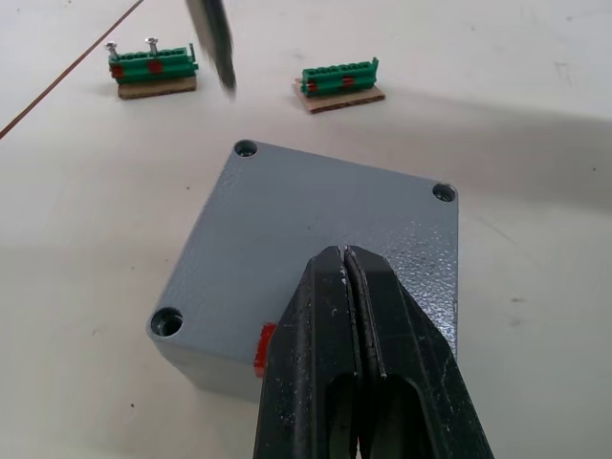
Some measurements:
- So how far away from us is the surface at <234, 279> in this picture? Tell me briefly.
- Measured from the camera, the surface at <234, 279> is 10.1 centimetres away.
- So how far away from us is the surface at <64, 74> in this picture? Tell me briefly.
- Measured from the camera, the surface at <64, 74> is 22.3 centimetres away.
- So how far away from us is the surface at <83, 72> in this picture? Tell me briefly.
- Measured from the camera, the surface at <83, 72> is 22.6 centimetres away.
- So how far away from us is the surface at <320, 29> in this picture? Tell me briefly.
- Measured from the camera, the surface at <320, 29> is 27.8 centimetres away.
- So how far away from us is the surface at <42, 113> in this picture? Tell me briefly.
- Measured from the camera, the surface at <42, 113> is 20.4 centimetres away.
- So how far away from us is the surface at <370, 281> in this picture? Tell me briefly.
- Measured from the camera, the surface at <370, 281> is 7.6 centimetres away.
